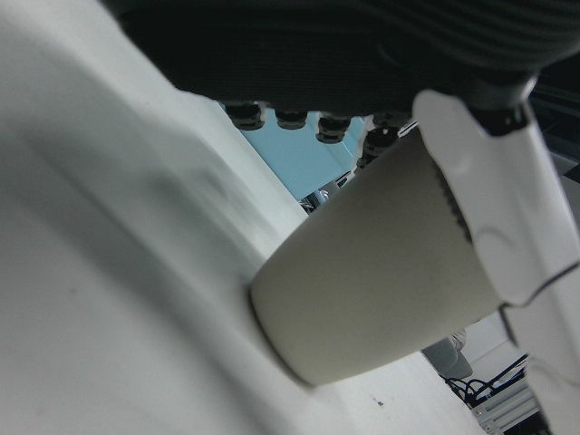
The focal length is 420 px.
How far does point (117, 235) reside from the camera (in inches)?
4.54

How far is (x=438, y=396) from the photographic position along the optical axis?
1.673ft

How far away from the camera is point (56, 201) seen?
4.00 inches

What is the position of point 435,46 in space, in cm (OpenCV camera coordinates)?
(2.3, -2.7, 6.6)

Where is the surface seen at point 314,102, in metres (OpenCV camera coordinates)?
(0.005, -0.024, 0.088)

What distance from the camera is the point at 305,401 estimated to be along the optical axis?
0.155 metres

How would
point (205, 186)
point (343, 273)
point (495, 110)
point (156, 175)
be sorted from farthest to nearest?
point (205, 186)
point (156, 175)
point (343, 273)
point (495, 110)

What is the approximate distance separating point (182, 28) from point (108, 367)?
67 mm

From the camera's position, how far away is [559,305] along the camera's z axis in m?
0.074

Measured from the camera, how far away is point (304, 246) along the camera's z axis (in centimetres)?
15.2

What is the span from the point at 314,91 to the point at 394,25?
2.2 centimetres

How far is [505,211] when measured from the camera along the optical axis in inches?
2.93

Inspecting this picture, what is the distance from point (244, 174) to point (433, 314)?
225 millimetres

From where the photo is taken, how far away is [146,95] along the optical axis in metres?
0.231

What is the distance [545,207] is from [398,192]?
5.7cm

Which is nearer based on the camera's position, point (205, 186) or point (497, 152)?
point (497, 152)

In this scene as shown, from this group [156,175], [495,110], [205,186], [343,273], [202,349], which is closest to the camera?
[495,110]

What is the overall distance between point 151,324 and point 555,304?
0.287ft

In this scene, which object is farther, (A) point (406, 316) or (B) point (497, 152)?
(A) point (406, 316)

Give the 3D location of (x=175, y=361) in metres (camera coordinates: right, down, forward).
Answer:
(-0.028, 0.036, 0.102)

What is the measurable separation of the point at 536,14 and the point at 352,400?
0.190 meters

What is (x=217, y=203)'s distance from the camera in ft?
0.717

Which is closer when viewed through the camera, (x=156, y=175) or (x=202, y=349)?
(x=202, y=349)
